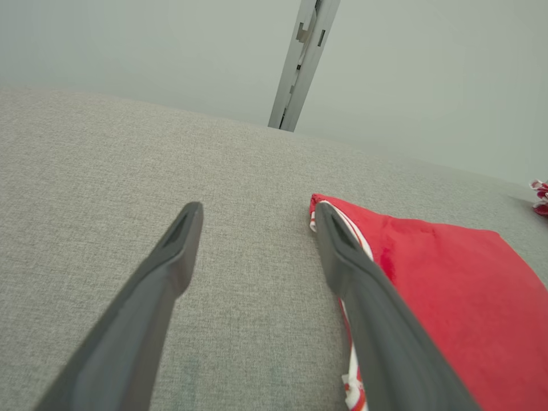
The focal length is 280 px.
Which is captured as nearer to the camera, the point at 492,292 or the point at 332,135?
the point at 492,292

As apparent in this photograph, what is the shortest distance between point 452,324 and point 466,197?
28.2cm

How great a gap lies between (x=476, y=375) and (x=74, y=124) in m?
0.414

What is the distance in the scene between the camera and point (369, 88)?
2.341ft

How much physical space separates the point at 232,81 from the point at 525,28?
0.728 m

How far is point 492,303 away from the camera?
0.212m

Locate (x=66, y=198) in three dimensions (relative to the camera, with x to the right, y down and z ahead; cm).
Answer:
(-16.5, -0.6, 20.7)

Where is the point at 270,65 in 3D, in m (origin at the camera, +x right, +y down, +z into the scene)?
(-0.007, -0.332, 0.645)

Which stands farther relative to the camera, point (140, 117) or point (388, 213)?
point (140, 117)

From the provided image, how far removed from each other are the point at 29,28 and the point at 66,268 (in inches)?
26.15

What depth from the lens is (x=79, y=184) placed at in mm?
222

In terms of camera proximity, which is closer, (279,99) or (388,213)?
(388,213)

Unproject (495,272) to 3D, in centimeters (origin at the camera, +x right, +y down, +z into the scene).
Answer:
(18.0, 5.4, 23.6)

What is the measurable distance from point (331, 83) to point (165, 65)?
403 millimetres

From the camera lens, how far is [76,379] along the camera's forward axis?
0.051 meters

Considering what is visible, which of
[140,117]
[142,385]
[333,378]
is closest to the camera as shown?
[142,385]

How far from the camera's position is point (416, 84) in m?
0.724

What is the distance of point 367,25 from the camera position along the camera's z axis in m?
0.623

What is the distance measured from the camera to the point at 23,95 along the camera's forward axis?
1.074 ft

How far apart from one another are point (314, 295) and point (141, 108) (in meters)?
0.341

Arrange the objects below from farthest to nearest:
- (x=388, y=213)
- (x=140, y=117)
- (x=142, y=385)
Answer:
(x=140, y=117) → (x=388, y=213) → (x=142, y=385)

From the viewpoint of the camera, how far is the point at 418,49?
67.1cm

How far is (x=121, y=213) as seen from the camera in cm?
21.1
